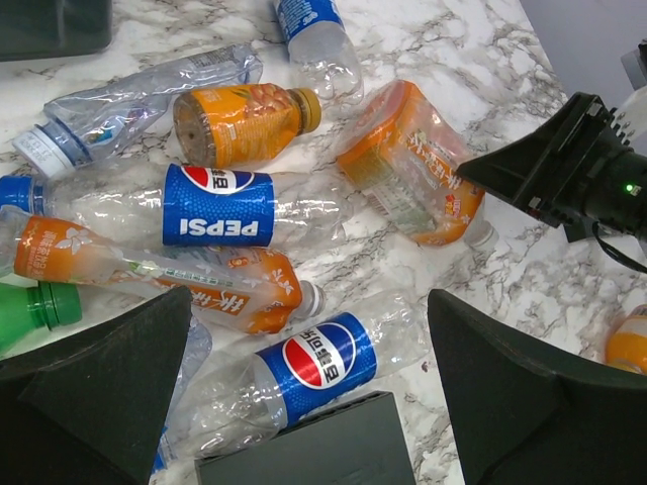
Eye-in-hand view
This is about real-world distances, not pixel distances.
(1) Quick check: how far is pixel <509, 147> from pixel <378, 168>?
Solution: Roughly 11.8 cm.
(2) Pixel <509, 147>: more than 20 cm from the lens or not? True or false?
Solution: true
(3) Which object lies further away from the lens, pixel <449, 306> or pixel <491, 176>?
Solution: It's pixel <491, 176>.
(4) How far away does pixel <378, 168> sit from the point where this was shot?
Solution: Roughly 35.2 cm from the viewpoint.
